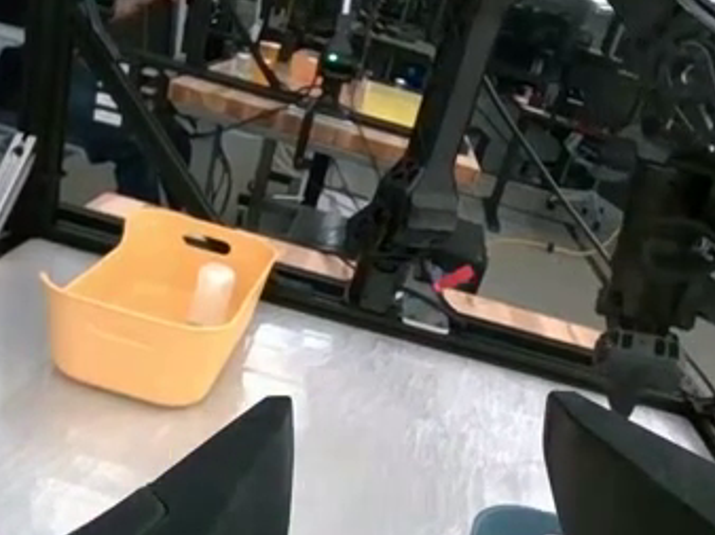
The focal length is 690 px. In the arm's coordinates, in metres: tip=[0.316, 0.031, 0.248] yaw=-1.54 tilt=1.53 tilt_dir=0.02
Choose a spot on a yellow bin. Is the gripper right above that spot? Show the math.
Yellow bin: at (130, 349)
Going straight down, the gripper lands: below the picture
Gap right in the picture ≈ -0.131 m
Gap up in the picture ≈ 0.339 m
Picture right, in the arm's axes = (cos(yaw), sin(yaw)) = (cos(-1.54), sin(-1.54)) = (0.031, -1.000)
Picture up, in the arm's axes = (-sin(yaw), cos(yaw)) = (1.000, 0.031)
Move = gap right × picture right + gap up × picture up = -0.131 × (0.031, -1.000) + 0.339 × (1.000, 0.031) = (0.335, 0.142) m
Goal = tip + move = (0.316, 0.031) + (0.335, 0.142) = (0.651, 0.173) m
Length of the move = √(0.335² + 0.142²) = 0.364 m
Lined up (within 0.02 m)? 0.364 ≥ 0.02, so no
